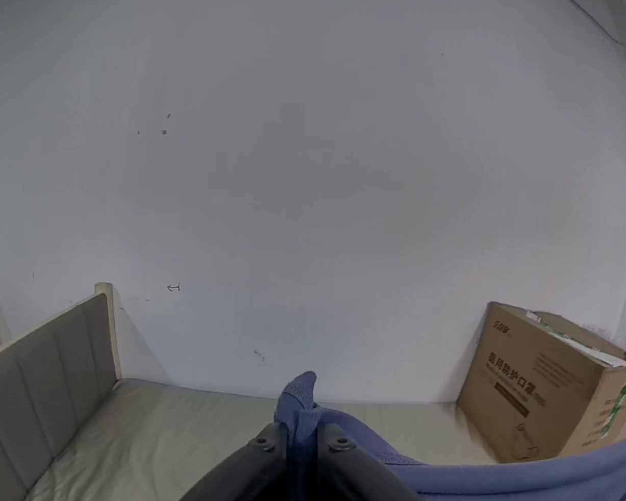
viewer distance to the spot at pixel 249,324 (m): 0.994
the spot at pixel 171,475 depth (from camera) (m): 0.543
the spot at pixel 107,259 camera range (m): 0.908
